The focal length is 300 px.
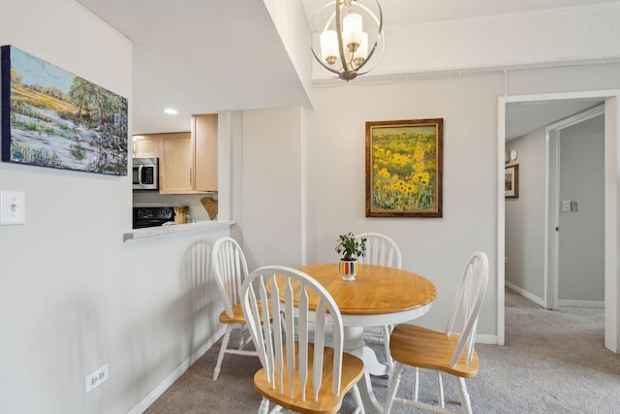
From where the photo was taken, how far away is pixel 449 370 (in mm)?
1368

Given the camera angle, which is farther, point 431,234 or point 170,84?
point 431,234

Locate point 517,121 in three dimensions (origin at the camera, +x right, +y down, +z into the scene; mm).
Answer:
(2351, -965, 3441)

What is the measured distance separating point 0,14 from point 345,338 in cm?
207

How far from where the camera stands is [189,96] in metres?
2.54

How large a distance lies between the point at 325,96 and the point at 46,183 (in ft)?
7.31

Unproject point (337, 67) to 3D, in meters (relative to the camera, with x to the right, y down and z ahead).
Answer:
(0.25, -1.27, 2.77)

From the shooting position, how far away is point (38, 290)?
117 cm

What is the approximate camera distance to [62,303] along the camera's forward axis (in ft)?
4.17

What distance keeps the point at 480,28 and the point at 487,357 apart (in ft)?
8.73

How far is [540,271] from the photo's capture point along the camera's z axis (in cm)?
360

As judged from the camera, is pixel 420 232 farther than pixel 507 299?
No

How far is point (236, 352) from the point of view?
2072 millimetres

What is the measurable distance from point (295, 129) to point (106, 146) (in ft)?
5.30

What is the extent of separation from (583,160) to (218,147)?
13.3 ft

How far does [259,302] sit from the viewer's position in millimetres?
2350

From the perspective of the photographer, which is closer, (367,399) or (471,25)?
(367,399)

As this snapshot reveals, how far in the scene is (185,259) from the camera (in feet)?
7.22

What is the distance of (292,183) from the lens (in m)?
2.77

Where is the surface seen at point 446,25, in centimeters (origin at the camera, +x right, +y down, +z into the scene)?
(116, -154, 259)

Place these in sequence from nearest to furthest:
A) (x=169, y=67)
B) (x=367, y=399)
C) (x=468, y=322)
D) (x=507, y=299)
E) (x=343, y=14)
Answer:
(x=468, y=322)
(x=367, y=399)
(x=169, y=67)
(x=343, y=14)
(x=507, y=299)

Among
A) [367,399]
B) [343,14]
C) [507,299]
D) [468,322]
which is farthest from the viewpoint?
[507,299]

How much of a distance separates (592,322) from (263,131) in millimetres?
3747
